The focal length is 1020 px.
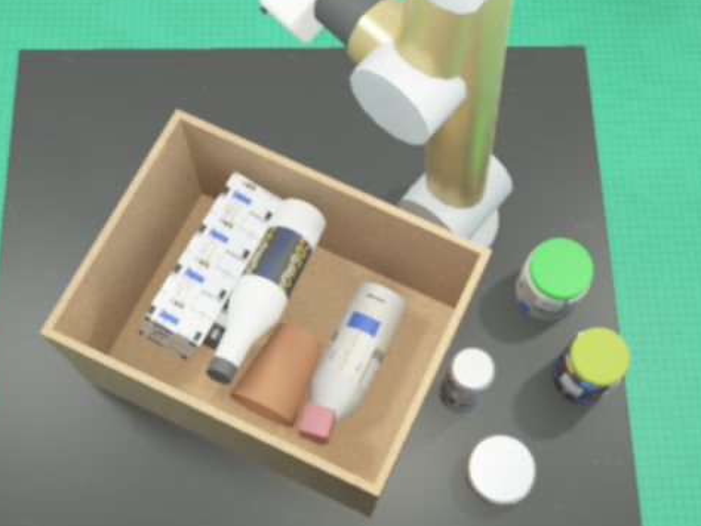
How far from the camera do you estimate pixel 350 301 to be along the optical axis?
1298 millimetres

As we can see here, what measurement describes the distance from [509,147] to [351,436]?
46.4 centimetres

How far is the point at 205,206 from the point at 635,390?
1010 mm

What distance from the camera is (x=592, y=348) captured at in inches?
47.89

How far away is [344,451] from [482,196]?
14.23 inches

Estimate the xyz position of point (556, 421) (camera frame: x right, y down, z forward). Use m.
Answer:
(0.264, 0.203, 1.295)

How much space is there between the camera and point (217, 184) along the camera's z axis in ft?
4.364

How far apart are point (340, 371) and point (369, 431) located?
0.329 feet

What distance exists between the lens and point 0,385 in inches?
51.12

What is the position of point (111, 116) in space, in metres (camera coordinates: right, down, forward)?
(-0.333, -0.205, 1.431)

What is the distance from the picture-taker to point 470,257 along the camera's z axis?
1159mm

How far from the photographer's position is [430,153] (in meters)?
1.156

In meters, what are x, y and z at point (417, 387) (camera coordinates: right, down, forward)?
(0.086, 0.160, 1.304)

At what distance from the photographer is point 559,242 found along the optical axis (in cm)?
127.4

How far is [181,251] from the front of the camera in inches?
53.60

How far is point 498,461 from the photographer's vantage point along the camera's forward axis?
1.241 meters
